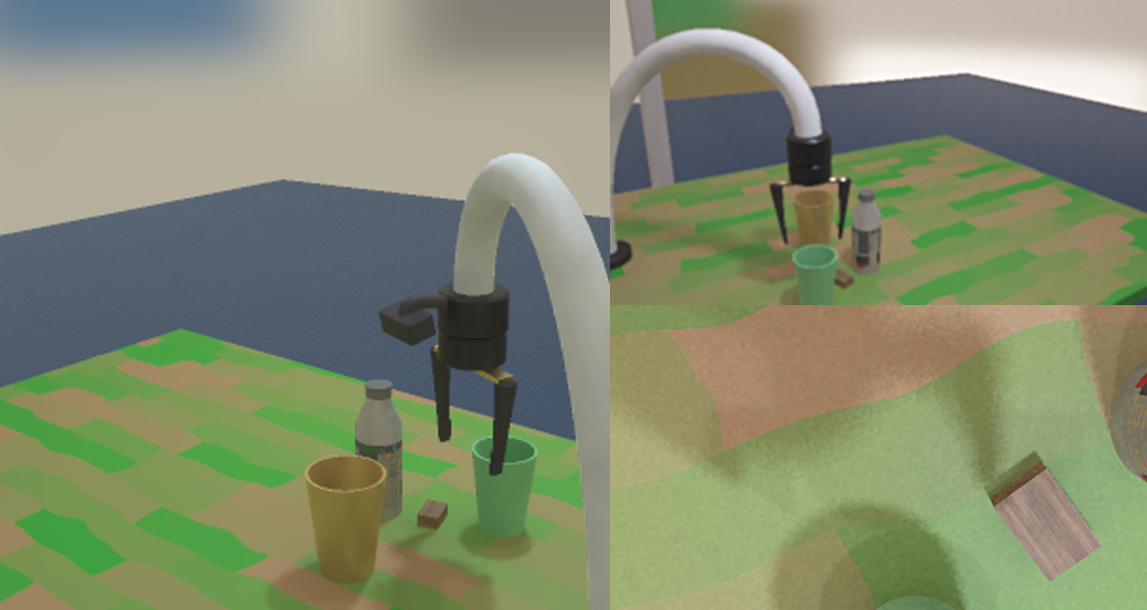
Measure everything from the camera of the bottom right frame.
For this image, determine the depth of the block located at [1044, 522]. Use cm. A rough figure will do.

23 centimeters from the camera.

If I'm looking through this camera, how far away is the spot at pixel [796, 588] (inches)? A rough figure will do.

About 10 inches from the camera.

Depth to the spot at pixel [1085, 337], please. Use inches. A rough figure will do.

The camera is 9 inches from the spot at pixel [1085, 337].

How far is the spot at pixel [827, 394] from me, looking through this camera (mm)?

Approximately 246 millimeters.

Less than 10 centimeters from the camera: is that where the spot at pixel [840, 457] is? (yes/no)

no

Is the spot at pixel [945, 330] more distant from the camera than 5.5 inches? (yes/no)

yes

